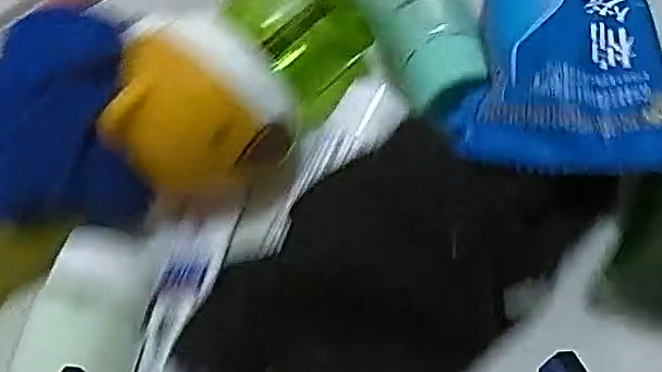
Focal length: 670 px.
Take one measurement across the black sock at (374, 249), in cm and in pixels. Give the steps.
Real size ≈ 6.4 cm
Opposite edges: (313, 184), (479, 361)
Apparent size = √((479 − 313)² + (361 − 184)²) = 243 px
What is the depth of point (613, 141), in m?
0.16
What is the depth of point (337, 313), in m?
0.16
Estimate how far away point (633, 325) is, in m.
0.17
